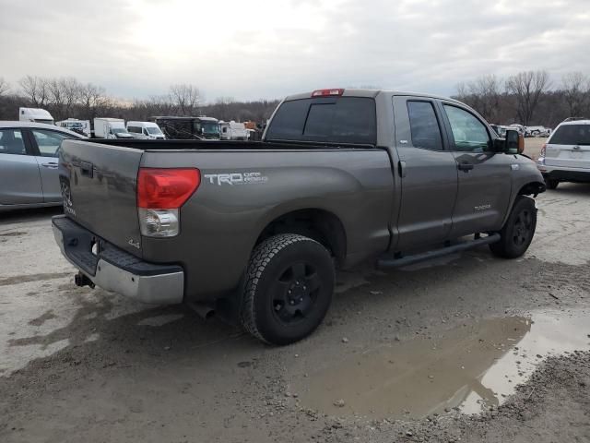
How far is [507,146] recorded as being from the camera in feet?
17.4

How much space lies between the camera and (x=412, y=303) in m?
4.55

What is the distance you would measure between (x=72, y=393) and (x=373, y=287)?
3041mm

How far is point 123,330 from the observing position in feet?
12.6

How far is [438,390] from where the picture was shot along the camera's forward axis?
308cm

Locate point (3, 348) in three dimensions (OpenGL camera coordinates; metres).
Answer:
(-2.19, -0.95, -3.50)

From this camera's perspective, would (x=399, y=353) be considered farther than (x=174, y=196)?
Yes

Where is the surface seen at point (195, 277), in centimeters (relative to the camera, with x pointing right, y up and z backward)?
(-64, -36, -303)

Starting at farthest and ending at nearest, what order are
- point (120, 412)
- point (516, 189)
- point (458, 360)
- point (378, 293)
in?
point (516, 189) > point (378, 293) > point (458, 360) > point (120, 412)

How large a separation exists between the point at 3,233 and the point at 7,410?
16.3 feet

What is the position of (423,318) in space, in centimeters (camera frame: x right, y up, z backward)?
(116, -88, -420)

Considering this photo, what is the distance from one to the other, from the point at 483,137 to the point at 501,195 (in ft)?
2.31

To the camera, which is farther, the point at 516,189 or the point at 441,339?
the point at 516,189

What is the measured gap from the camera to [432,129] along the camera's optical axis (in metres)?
4.66

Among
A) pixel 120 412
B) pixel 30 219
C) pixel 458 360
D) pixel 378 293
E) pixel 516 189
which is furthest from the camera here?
pixel 30 219

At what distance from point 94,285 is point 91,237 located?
437mm

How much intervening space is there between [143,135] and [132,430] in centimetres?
3489

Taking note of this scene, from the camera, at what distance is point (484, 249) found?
6.51 m

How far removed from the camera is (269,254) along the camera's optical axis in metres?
3.32

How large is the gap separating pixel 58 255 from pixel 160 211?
12.1ft

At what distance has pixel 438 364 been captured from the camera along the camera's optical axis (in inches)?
135

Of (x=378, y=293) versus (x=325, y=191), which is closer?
(x=325, y=191)

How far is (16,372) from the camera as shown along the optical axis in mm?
3191
